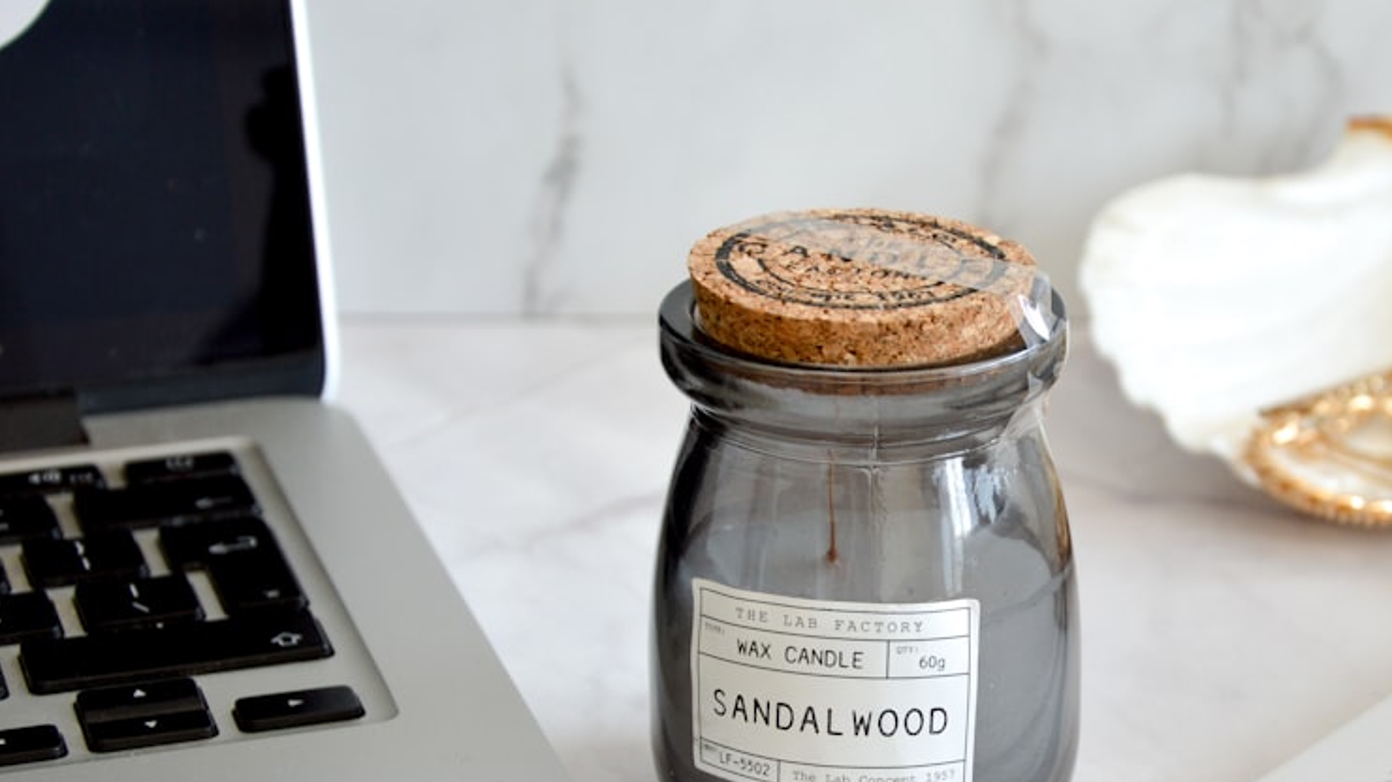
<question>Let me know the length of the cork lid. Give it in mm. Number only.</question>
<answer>40</answer>
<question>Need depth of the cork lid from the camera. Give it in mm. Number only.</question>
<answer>356</answer>
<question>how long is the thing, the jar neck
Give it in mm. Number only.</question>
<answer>43</answer>
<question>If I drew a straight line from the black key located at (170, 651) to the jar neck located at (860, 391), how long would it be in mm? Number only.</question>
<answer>99</answer>
